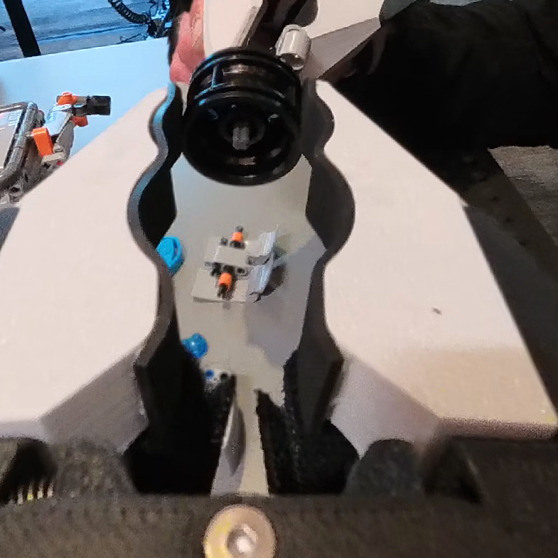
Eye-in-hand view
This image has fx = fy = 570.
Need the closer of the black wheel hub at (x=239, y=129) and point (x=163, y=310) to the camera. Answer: Point (x=163, y=310)
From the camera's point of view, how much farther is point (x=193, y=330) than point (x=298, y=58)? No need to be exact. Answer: 21 cm
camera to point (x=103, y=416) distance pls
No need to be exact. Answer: 7 cm
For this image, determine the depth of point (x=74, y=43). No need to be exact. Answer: 276 cm
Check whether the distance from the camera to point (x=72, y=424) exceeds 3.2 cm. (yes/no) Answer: Yes
